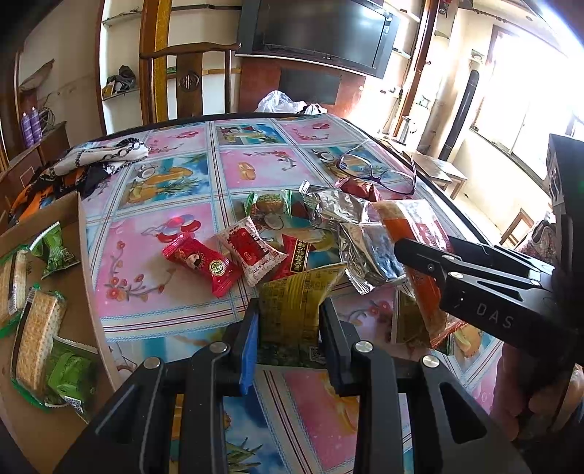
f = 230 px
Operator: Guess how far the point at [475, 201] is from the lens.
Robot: ~202.8 centimetres.
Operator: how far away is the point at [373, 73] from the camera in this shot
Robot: ~134.5 centimetres.
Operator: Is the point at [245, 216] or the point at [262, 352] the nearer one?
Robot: The point at [262, 352].
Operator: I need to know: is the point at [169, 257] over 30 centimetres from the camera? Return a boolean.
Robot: False
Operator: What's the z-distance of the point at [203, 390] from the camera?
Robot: ~5.3 centimetres.
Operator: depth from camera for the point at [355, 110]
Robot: ~170.8 centimetres.
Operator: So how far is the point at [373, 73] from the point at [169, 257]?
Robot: ~200.6 centimetres.
